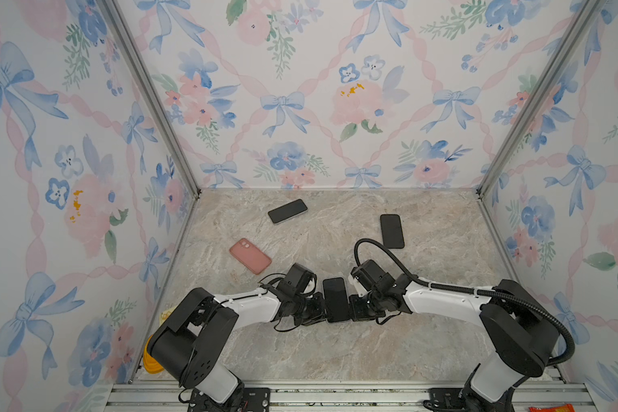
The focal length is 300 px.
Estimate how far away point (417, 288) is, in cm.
62.7
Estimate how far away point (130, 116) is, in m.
0.858
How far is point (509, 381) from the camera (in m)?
0.555
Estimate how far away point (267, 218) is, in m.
1.144
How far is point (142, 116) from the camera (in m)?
0.919
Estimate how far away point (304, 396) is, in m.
0.782
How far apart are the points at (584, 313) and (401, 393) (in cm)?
52.8
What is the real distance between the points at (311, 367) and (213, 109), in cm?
85.4
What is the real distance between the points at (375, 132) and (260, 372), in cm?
84.5
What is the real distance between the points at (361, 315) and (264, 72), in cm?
75.8
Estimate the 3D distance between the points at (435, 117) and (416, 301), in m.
0.686
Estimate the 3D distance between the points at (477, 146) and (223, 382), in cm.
109.9
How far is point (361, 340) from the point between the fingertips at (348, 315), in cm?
7.6
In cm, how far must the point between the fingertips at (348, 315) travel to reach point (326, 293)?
10.0
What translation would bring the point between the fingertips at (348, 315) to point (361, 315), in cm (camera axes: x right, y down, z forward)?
2.4, -3.2, -9.8
